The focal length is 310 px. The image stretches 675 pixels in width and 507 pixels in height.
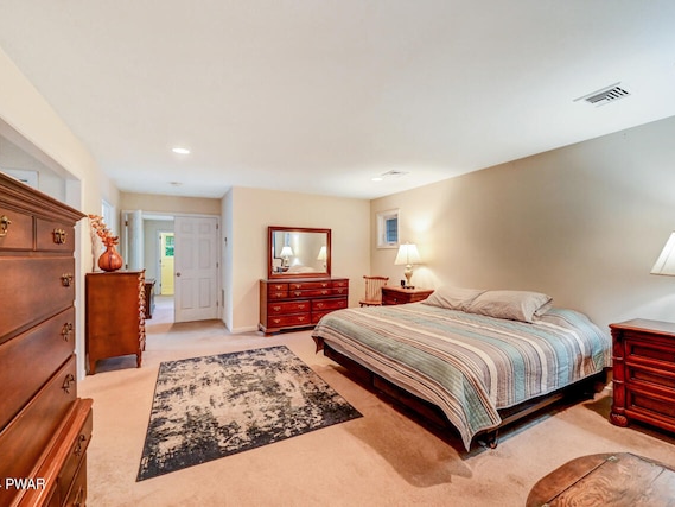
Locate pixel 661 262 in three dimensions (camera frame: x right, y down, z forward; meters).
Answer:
(2.39, 0.07, 2.31)

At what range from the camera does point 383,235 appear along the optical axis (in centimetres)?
613

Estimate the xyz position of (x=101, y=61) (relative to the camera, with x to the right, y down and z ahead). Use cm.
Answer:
(-139, -113, 184)

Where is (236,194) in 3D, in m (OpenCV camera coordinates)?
(-1.64, -0.96, 5.08)

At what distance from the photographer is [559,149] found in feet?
10.9

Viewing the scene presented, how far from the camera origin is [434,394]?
2.00 metres

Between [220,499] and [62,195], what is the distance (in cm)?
321

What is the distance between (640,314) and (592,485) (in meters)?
2.32

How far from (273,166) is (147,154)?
1.39 m

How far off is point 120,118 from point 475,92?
9.14ft

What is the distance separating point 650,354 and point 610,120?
1892 millimetres

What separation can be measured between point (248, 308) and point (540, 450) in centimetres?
425

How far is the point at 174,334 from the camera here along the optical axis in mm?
5070

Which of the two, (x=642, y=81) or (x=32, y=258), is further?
(x=642, y=81)

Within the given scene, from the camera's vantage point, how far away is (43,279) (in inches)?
41.8

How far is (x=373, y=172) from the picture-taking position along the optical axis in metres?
4.27

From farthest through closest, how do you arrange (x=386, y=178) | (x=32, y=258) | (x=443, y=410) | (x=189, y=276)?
(x=189, y=276) > (x=386, y=178) > (x=443, y=410) > (x=32, y=258)

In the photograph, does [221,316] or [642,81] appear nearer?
[642,81]

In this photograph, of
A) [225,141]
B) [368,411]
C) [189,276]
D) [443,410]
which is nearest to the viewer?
[443,410]

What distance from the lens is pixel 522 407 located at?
7.48ft

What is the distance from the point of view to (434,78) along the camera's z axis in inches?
80.1

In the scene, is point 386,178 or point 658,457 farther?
point 386,178

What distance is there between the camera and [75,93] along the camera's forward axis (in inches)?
86.6
